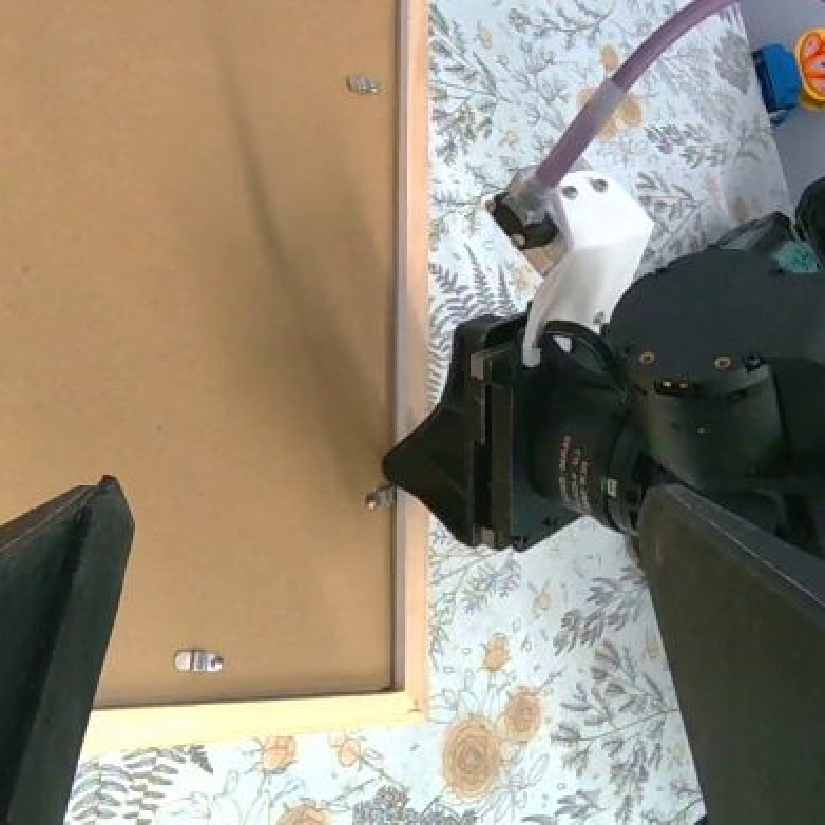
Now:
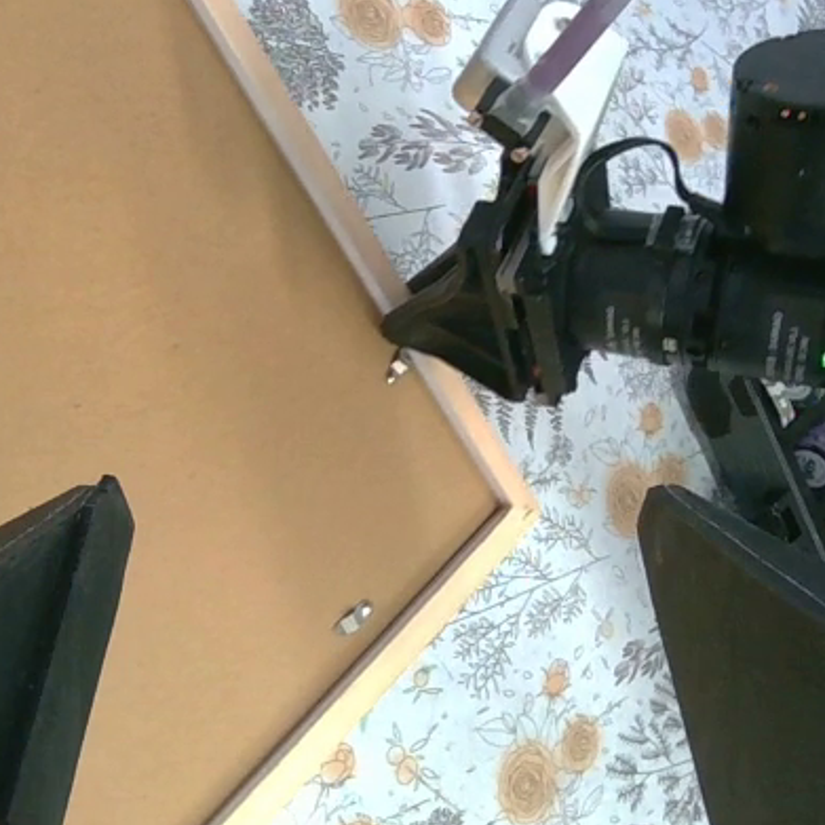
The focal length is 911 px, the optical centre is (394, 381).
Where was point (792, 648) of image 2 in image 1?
on the gripper
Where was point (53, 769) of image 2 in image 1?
on the gripper
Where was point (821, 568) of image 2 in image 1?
on the gripper
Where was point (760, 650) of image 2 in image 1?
on the gripper
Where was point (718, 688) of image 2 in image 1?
on the gripper
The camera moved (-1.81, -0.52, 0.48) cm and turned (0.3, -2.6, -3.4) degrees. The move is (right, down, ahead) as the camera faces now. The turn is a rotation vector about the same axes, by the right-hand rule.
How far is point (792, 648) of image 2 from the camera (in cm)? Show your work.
In image 1: it moves with the camera, so can't triangulate
Depth by eye ~ 9.3 cm
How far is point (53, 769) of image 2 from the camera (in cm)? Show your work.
In image 1: it moves with the camera, so can't triangulate
Depth by eye ~ 11.9 cm
